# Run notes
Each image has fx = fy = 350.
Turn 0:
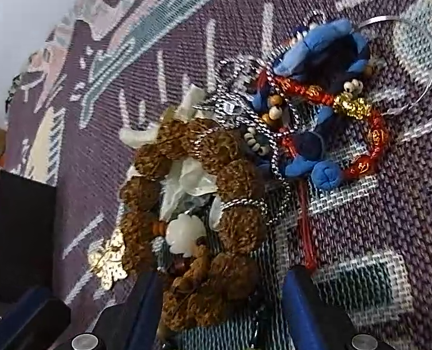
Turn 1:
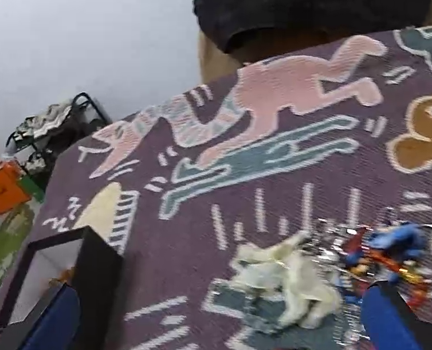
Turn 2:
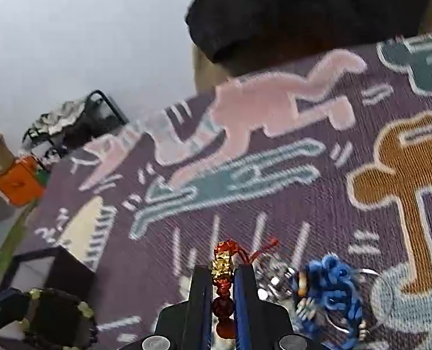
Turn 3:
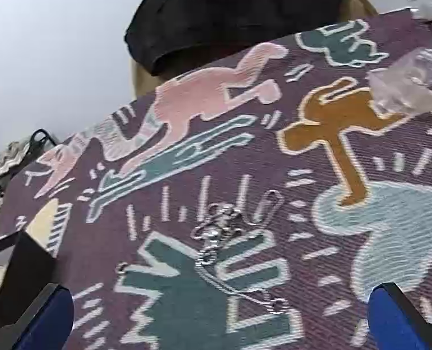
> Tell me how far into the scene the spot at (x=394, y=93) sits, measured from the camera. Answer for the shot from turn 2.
35.1 centimetres
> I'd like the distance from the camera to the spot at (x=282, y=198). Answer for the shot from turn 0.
14.4 centimetres
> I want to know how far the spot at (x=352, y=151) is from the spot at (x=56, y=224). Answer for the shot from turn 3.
37.6 centimetres
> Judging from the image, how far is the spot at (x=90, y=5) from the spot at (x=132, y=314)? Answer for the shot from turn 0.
41.6 centimetres
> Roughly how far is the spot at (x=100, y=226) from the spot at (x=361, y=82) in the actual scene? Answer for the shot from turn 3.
34.0 centimetres
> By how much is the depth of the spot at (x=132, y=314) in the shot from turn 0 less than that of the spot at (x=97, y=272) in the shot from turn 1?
22.5 centimetres
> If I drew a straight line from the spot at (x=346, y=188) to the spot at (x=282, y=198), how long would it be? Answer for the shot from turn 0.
2.8 centimetres
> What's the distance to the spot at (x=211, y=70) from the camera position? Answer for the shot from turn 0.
20.3 centimetres
